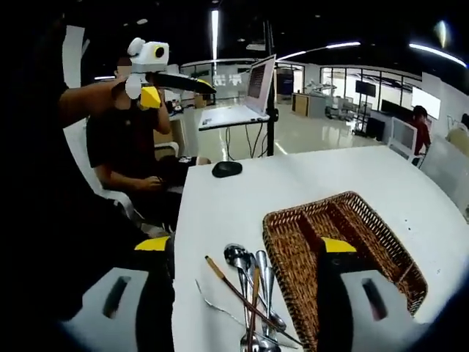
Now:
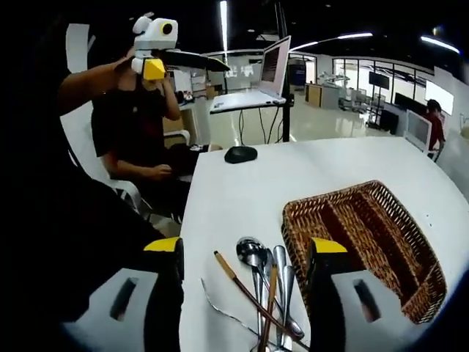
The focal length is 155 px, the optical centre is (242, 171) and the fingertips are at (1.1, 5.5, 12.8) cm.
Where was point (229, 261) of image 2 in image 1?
[218, 264]
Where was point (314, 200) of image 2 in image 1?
[291, 211]
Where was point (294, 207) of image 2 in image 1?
[273, 217]
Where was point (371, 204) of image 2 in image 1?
[345, 213]
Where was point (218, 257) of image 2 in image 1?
[209, 260]
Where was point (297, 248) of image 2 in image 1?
[275, 251]
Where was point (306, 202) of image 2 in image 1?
[283, 213]
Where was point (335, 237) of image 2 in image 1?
[312, 243]
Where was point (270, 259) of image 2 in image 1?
[253, 261]
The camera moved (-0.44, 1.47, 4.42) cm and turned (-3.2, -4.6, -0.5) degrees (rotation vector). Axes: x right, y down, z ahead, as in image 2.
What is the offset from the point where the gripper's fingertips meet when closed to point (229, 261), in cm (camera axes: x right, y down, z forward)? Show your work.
Match in image 1: (218, 264)
Lens distortion: too large to triangulate
Depth by eye ≈ 21.7 cm
Right of the camera ≈ -2.0 cm
Down from the camera ≈ 14.4 cm
Offset = (right, down, depth) - fingertips = (-2.0, 14.4, 21.7) - (1.1, 5.5, 12.8) = (-3.1, 8.9, 8.9) cm
Between the fingers? no
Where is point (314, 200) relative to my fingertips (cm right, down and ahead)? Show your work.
Match in image 1: (291, 211)
Lens distortion: too large to triangulate
Depth by eye ≈ 24.8 cm
Right of the camera ≈ 12.7 cm
Down from the camera ≈ 5.1 cm
Offset = (right, down, depth) - fingertips = (12.7, 5.1, 24.8) - (1.1, 5.5, 12.8) = (11.6, -0.4, 12.0) cm
Between the fingers? no
